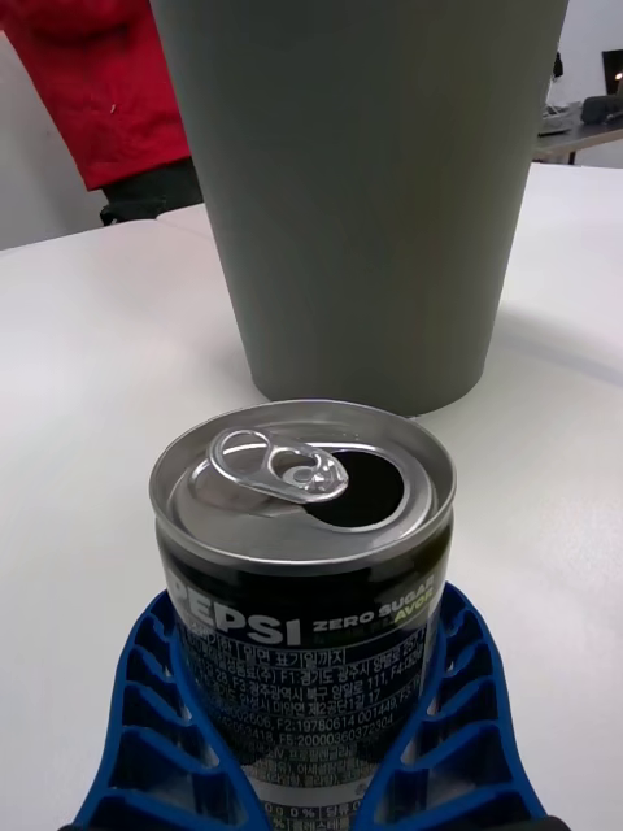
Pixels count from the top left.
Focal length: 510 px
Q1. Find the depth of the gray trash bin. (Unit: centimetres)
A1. 20.7

